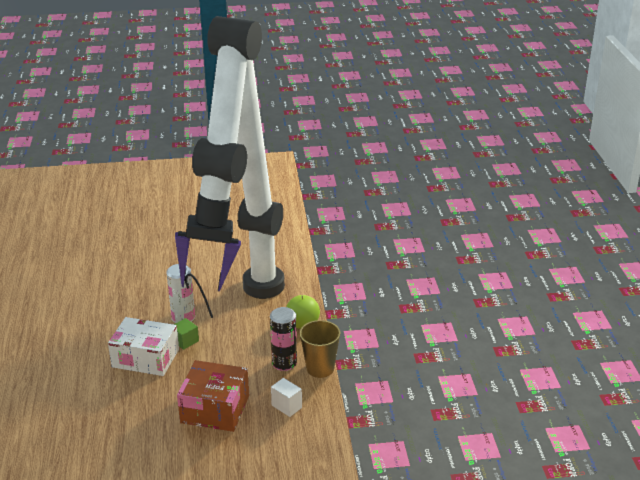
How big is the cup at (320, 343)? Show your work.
True size ~ 11.7 cm
Opposite edges: (320, 320), (320, 377)
Apparent size = 377 - 320 = 57 px
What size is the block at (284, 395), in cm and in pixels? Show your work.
True size ~ 7.1 cm
Opposite edges: (271, 388), (301, 406)
Apparent size = sqrt((301 - 271)**2 + (406 - 388)**2) = 35 px
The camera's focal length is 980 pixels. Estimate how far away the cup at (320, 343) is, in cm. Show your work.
Distance from the camera = focal length * true size / apparent size = 980 * 11.7 / 57 = 201.2 cm
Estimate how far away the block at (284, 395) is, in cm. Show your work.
Distance from the camera = focal length * true size / apparent size = 980 * 7.1 / 35 = 198.8 cm
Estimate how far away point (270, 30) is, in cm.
601.4
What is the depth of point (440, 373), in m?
3.36
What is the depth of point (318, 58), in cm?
564.7
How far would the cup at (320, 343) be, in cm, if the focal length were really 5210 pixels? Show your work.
Distance from the camera = focal length * true size / apparent size = 5210 * 11.7 / 57 = 1069.4 cm
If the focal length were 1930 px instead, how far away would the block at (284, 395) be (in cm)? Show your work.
Distance from the camera = focal length * true size / apparent size = 1930 * 7.1 / 35 = 391.5 cm
